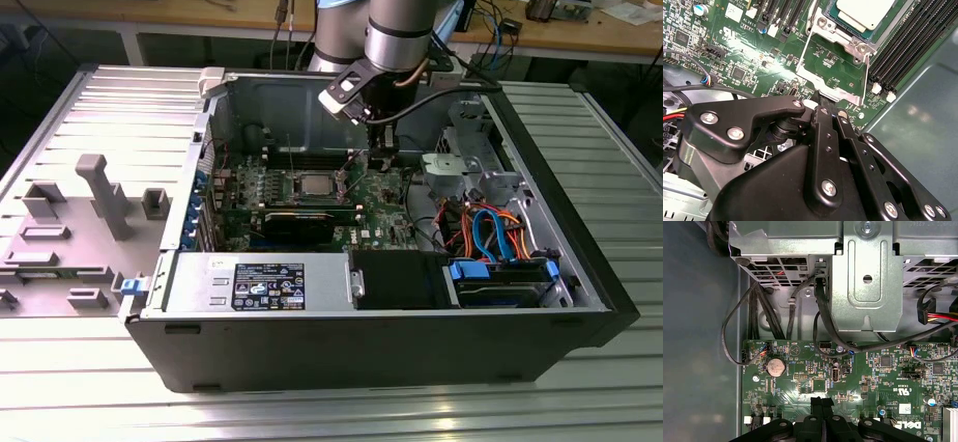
1. Please tell me the depth of the board at pixel (815, 373) as seen from the camera.
[1] 43.0 centimeters [2] 20.6 centimeters [3] 4.7 centimeters [4] 9.9 centimeters
[2] 20.6 centimeters
2. Could you tell me how far apart the board at pixel (815, 373) and the metal drive cage at pixel (865, 290) really are?
[1] 6.5 centimeters [2] 11.5 centimeters [3] 3.6 centimeters
[2] 11.5 centimeters
3. Estimate the distance between the camera and the spot at pixel (725, 282).
[1] 17.3 centimeters [2] 36.7 centimeters [3] 165.3 centimeters [4] 77.9 centimeters
[1] 17.3 centimeters
4. What's the camera-distance offset of the spot at pixel (728, 307) beyond the spot at pixel (807, 240)?
[1] 3.6 centimeters [2] 5.4 centimeters
[2] 5.4 centimeters
